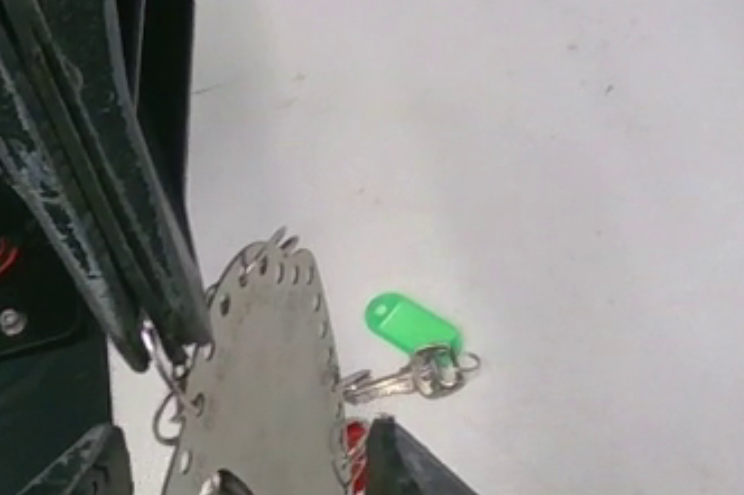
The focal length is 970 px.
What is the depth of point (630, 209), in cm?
44.3
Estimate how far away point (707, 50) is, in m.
0.481
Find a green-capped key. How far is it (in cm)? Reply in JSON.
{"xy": [406, 321], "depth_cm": 43.9}
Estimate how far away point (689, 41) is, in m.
0.487
